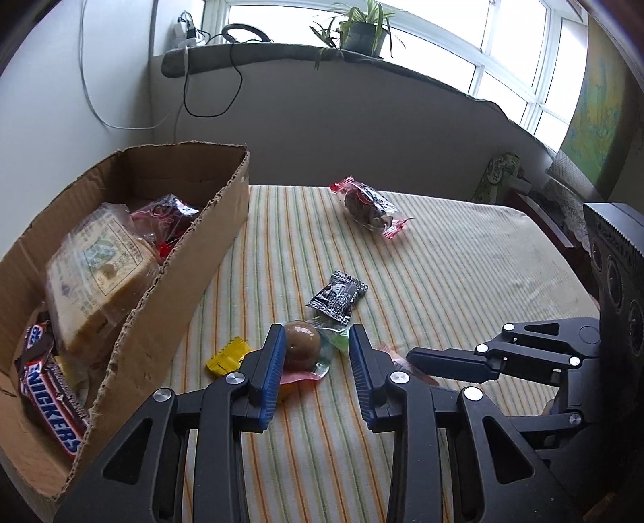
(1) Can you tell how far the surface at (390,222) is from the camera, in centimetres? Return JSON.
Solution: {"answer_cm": 22.2}
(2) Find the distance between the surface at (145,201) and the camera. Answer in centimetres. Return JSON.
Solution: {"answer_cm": 21.3}
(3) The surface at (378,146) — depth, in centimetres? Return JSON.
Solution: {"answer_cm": 63.0}
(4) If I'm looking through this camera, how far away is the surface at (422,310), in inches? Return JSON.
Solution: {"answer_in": 7.0}
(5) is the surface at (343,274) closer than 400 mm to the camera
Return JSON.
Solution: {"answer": true}
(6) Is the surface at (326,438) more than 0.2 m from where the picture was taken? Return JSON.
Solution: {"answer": false}
